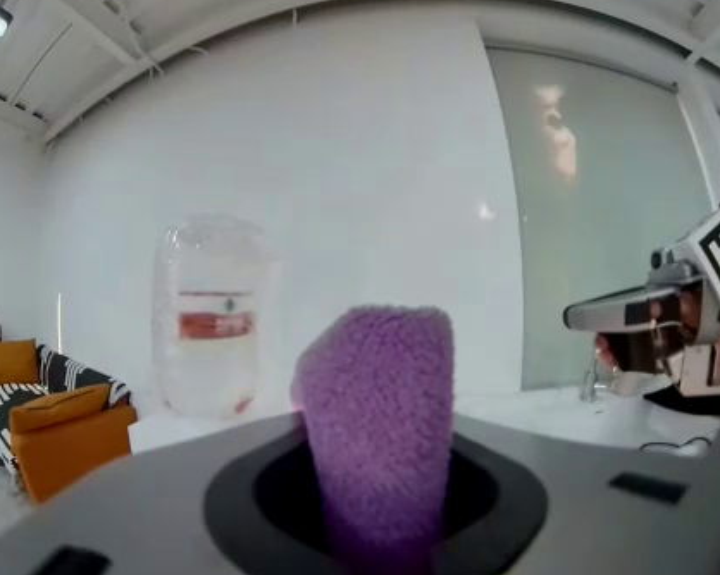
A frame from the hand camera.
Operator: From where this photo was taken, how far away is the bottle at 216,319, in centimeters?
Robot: 53 cm
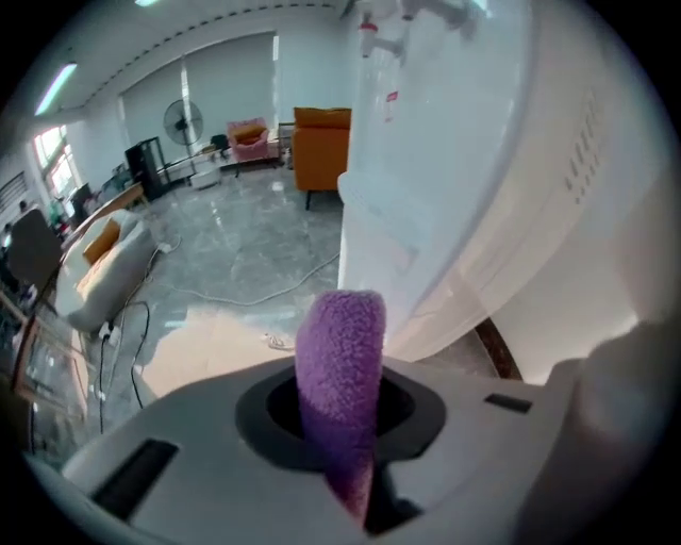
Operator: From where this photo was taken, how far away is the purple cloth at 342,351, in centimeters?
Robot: 6 cm
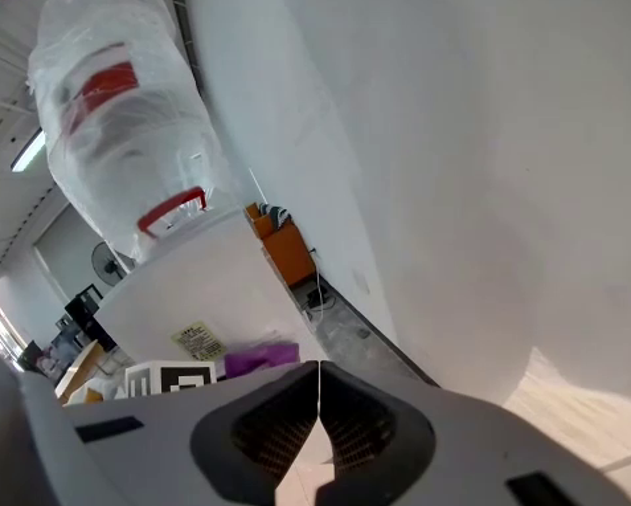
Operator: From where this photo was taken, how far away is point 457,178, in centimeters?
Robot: 22 cm
